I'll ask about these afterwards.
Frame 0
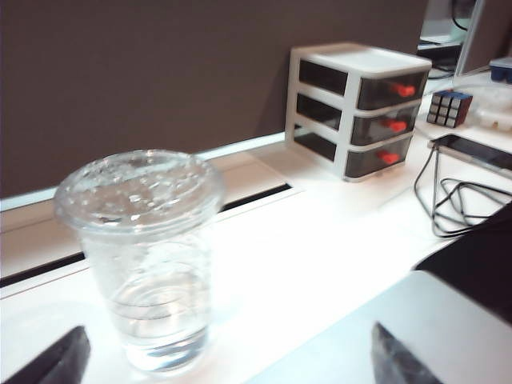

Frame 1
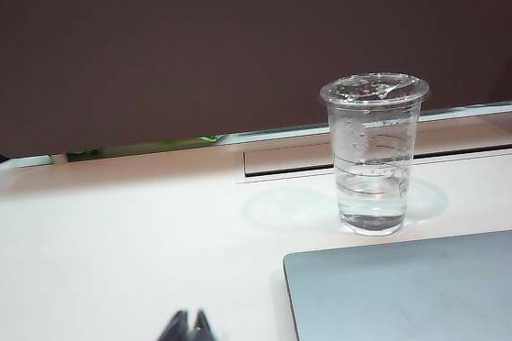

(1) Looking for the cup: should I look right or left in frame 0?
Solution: Left.
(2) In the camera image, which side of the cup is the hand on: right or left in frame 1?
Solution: Left.
